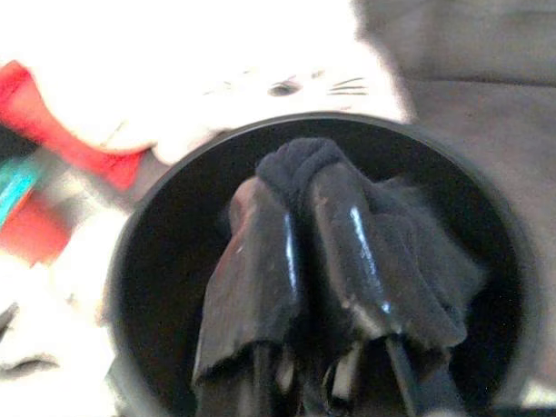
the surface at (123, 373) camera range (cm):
20.0
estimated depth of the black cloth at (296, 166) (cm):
8.5
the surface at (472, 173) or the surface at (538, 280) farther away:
surface at (472, 173)
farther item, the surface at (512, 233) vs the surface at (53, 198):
surface at (53, 198)
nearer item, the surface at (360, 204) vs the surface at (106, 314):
surface at (360, 204)
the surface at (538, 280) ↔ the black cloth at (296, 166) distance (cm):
17.7
